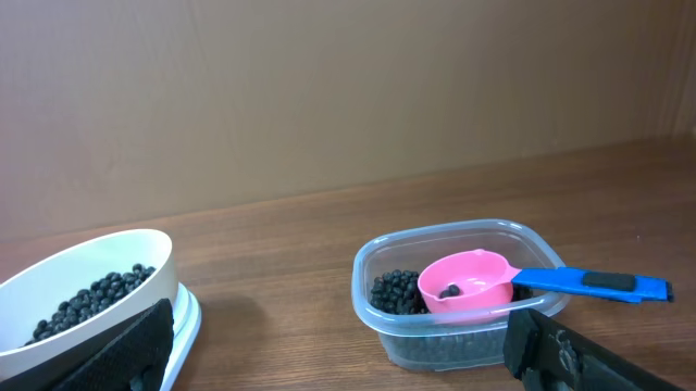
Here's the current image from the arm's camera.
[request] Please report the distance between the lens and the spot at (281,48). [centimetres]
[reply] about 54.0 centimetres
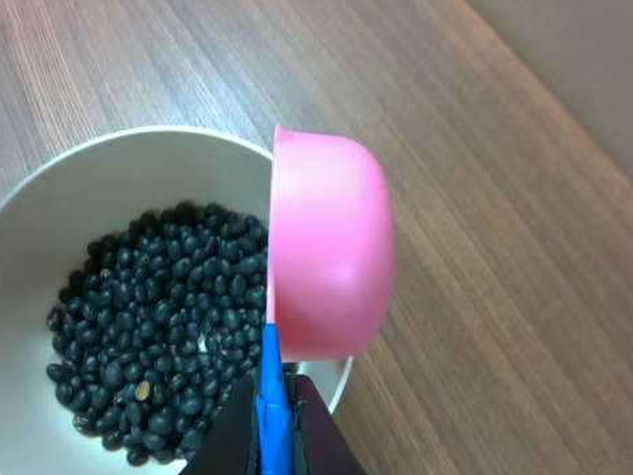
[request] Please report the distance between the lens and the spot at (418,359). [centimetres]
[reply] about 27.7 centimetres
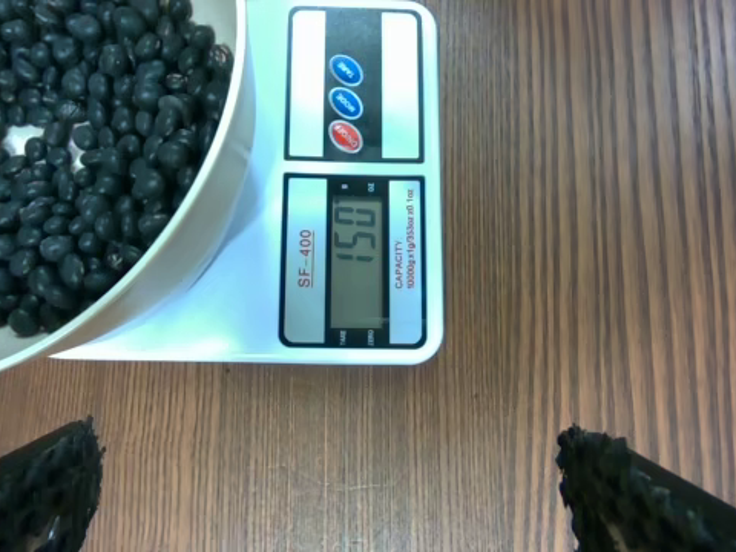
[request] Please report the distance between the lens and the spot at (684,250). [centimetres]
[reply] about 20.9 centimetres
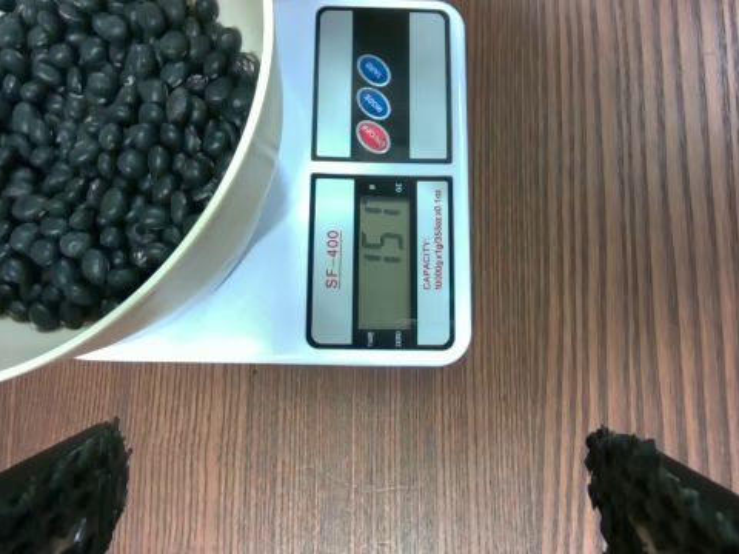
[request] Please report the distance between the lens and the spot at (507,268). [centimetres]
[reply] about 20.7 centimetres
